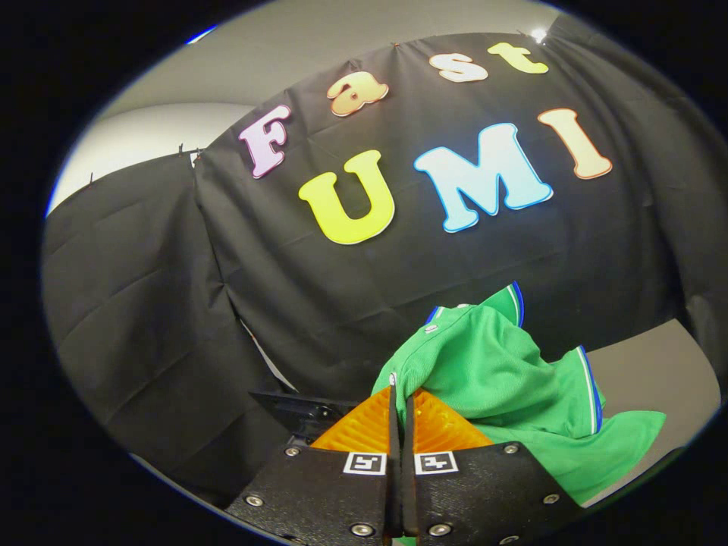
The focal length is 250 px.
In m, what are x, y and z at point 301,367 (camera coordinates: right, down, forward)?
(-0.273, 0.439, 0.943)

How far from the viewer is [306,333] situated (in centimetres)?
92.7

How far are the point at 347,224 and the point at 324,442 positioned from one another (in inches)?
31.44

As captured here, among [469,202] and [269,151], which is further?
[269,151]

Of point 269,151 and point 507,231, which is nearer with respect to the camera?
point 507,231

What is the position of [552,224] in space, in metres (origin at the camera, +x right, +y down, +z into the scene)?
(0.545, -0.177, 0.567)

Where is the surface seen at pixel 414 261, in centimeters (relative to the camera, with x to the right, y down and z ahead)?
(16.1, -4.4, 78.9)

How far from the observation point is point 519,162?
55.9cm

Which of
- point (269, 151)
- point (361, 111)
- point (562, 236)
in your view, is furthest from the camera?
point (269, 151)

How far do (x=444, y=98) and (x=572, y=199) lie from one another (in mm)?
550

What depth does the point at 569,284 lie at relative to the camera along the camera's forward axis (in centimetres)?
57.7

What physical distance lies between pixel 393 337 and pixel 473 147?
78.2cm

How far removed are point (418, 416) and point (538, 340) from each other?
80.1 centimetres

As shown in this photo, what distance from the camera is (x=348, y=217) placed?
2.705 ft

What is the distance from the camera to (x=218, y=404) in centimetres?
71.4

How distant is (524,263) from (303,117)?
99.7 cm

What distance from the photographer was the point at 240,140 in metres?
0.863

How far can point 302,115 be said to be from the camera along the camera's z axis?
0.768 meters

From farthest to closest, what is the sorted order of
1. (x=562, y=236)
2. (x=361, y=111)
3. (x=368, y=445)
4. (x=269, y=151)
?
(x=269, y=151) → (x=361, y=111) → (x=562, y=236) → (x=368, y=445)

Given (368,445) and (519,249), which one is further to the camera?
(519,249)

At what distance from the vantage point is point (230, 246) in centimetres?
91.8

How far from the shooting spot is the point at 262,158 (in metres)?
0.854

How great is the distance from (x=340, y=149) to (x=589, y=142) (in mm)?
846
